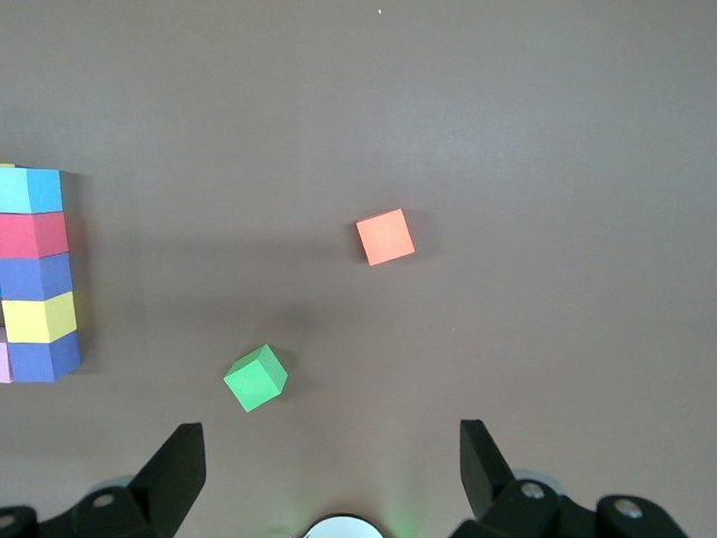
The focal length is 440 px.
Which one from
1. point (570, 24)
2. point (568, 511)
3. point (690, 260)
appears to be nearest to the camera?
point (568, 511)

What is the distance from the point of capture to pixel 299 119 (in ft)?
1.963

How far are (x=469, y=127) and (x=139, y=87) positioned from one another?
46.0 cm

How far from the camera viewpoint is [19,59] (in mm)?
591

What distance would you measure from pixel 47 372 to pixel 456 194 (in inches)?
25.20

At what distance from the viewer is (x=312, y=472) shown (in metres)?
0.709

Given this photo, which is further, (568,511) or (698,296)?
(698,296)

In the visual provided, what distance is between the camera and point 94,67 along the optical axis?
59.1cm

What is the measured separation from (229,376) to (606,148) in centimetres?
61.6

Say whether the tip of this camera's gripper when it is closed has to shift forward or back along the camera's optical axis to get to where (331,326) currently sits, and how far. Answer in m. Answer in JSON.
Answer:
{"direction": "forward", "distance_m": 0.493}

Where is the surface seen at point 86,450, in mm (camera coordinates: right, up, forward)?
(-454, -297, 711)

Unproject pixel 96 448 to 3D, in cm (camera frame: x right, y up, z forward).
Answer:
(-43.7, -29.4, 71.0)

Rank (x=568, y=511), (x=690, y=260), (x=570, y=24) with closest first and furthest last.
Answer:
1. (x=568, y=511)
2. (x=570, y=24)
3. (x=690, y=260)

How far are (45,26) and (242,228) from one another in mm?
373

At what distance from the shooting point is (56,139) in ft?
2.007

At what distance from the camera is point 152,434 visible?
2.302 ft

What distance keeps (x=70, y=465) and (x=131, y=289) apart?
33.4 centimetres

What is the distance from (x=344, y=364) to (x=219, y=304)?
0.212 m

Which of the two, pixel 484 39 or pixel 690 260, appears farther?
pixel 690 260

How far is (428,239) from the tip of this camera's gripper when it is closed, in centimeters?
48.7

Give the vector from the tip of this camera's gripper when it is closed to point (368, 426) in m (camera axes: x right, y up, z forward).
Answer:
(0.022, -0.188, 0.525)

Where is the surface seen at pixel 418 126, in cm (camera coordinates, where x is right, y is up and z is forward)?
(7.9, 19.9, 59.6)

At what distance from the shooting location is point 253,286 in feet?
2.124

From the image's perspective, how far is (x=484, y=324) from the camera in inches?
25.62

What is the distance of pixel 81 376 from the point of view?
26.95 inches

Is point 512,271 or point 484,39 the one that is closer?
point 484,39

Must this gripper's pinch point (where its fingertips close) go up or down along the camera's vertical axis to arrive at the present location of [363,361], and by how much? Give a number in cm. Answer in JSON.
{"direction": "down", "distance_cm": 7.9}
